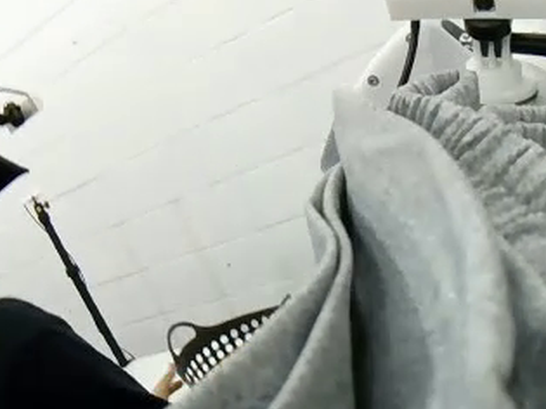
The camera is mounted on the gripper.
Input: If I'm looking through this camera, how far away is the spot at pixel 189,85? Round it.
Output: Approximately 1.8 m
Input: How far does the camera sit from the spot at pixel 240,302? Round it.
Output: Approximately 2.0 m
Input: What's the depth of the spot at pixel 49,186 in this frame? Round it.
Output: Approximately 2.2 m
